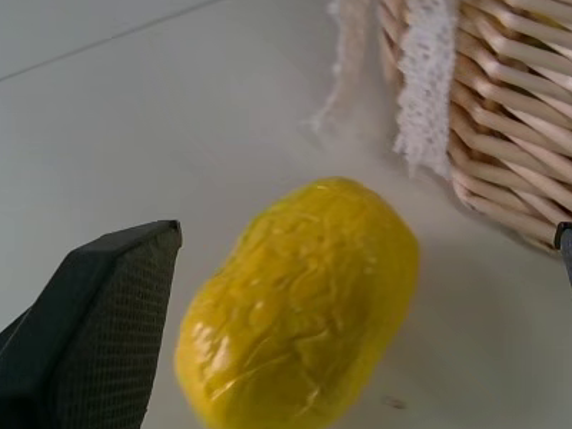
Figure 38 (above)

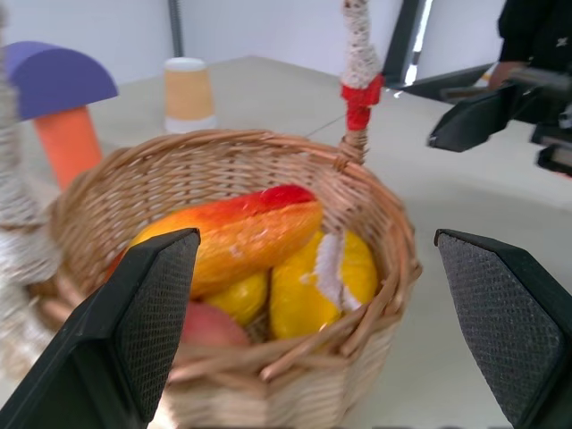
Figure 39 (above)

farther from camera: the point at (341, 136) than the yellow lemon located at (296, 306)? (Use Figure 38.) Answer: yes
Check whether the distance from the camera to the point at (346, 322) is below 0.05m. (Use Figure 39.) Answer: no
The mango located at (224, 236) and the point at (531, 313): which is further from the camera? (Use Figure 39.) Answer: The mango located at (224, 236), I'd say.
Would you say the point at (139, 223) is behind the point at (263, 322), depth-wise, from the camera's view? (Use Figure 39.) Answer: yes
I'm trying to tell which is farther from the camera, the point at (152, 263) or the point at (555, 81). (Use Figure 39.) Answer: My answer is the point at (555, 81).
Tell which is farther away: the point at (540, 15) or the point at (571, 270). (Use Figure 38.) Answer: The point at (540, 15) is deeper.
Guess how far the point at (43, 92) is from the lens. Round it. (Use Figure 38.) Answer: That's 0.25m.
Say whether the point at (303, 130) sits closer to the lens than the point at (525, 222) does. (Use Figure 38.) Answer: no
